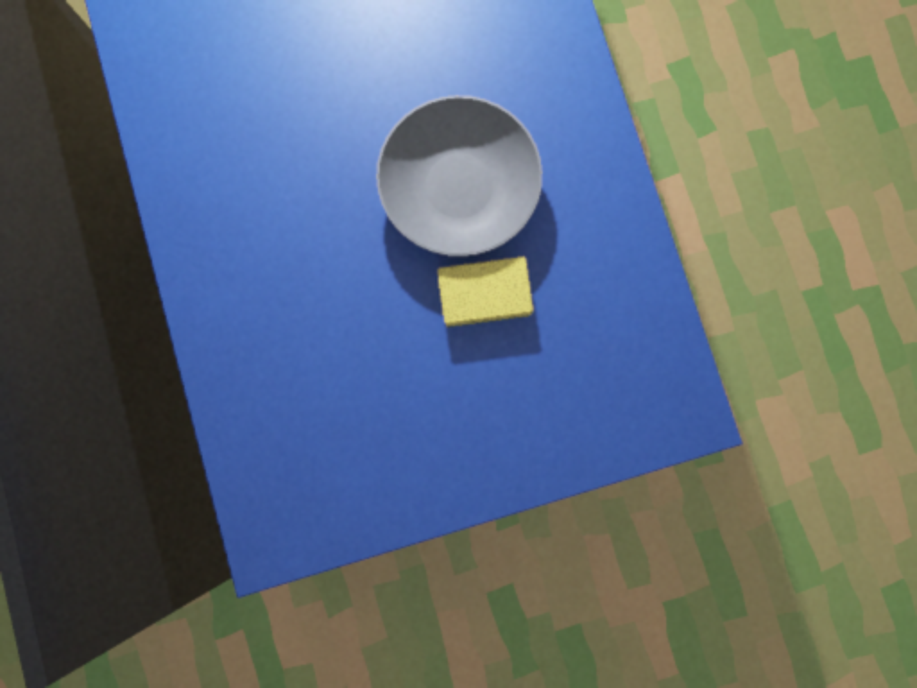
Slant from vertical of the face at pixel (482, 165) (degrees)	88
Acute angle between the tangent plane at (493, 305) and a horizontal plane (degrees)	0
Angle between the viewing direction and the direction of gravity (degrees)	7
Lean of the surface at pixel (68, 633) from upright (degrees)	0
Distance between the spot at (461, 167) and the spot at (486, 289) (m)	0.16
